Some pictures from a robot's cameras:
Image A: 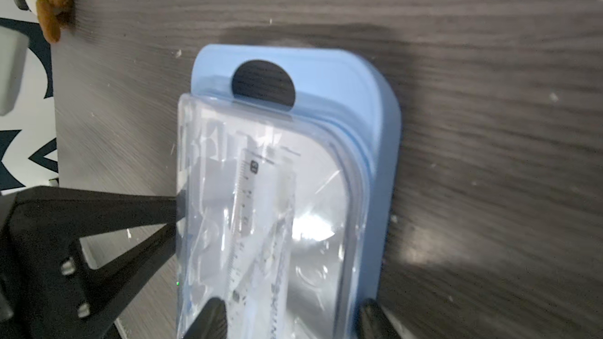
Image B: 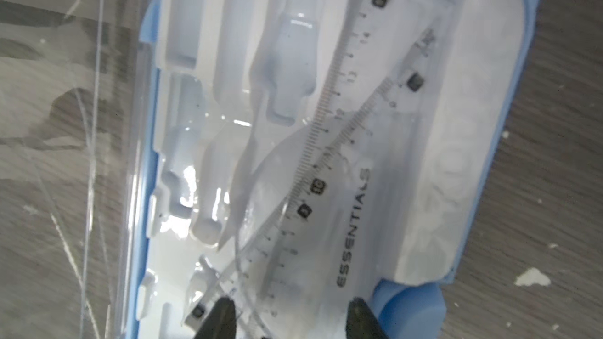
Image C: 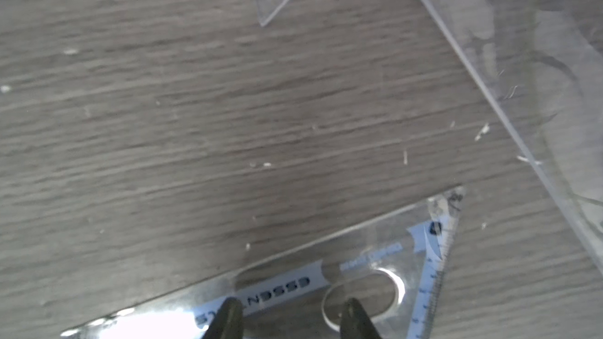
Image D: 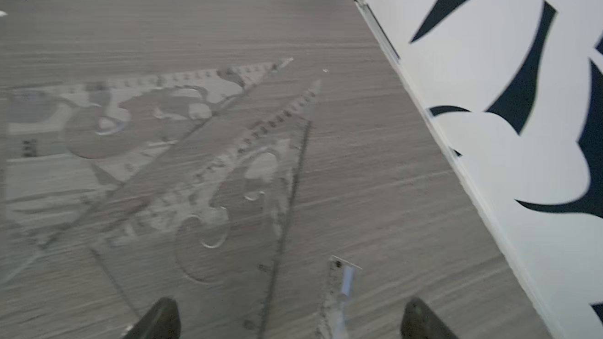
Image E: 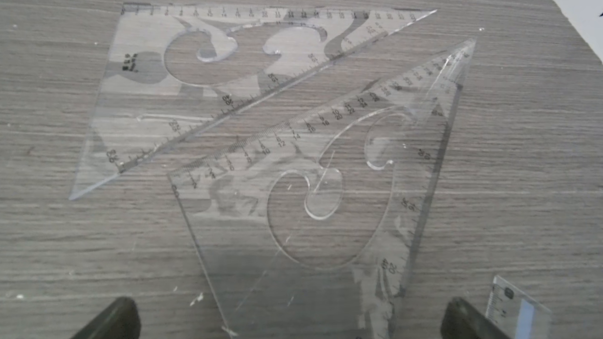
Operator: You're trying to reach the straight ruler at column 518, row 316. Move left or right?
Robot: right
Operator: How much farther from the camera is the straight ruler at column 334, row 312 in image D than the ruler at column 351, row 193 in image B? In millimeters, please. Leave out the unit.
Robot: 121
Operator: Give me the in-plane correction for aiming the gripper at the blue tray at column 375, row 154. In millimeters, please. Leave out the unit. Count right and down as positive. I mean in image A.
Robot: 20, -46
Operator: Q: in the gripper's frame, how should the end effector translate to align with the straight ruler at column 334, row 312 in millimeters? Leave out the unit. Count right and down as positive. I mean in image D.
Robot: 22, 106
